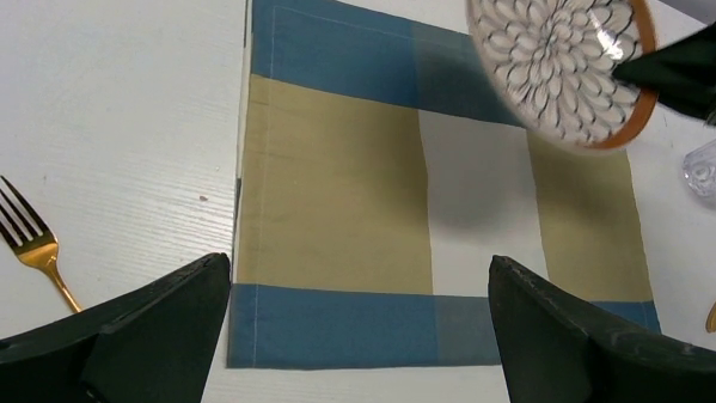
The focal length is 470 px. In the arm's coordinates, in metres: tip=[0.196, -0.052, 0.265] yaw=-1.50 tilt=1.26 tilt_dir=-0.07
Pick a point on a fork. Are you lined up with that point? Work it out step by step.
Fork: at (32, 243)
Going straight down, the gripper lands at: (241, 332)
Offset right in the image: about -0.154 m
Offset up in the image: about 0.057 m
Image right, in the arm's axes = (cos(yaw), sin(yaw)) = (cos(-1.50), sin(-1.50)) = (0.071, -0.997)
Image up, in the arm's axes = (-sin(yaw), cos(yaw)) = (0.997, 0.071)
Move = offset right * image right + offset up * image up = -0.154 * (0.071, -0.997) + 0.057 * (0.997, 0.071) = (0.046, 0.158) m
Target = tip + move = (0.196, -0.052) + (0.046, 0.158) = (0.242, 0.106) m
Distance to move = sqrt(0.046^2 + 0.158^2) = 0.165 m
Lined up (within 0.02 m)? 0.165 >= 0.02, so no
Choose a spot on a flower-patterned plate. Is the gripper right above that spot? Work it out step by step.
Flower-patterned plate: at (558, 13)
Going straight down, the gripper lands at: (241, 332)
Offset right in the image: about 0.217 m
Offset up in the image: about 0.262 m
Image right, in the arm's axes = (cos(yaw), sin(yaw)) = (cos(-1.50), sin(-1.50)) = (0.071, -0.997)
Image up, in the arm's axes = (-sin(yaw), cos(yaw)) = (0.997, 0.071)
Move = offset right * image right + offset up * image up = 0.217 * (0.071, -0.997) + 0.262 * (0.997, 0.071) = (0.277, -0.198) m
Target = tip + move = (0.196, -0.052) + (0.277, -0.198) = (0.473, -0.250) m
Distance to move = sqrt(0.277^2 + (-0.198)^2) = 0.340 m
Lined up (within 0.02 m)? 0.340 >= 0.02, so no
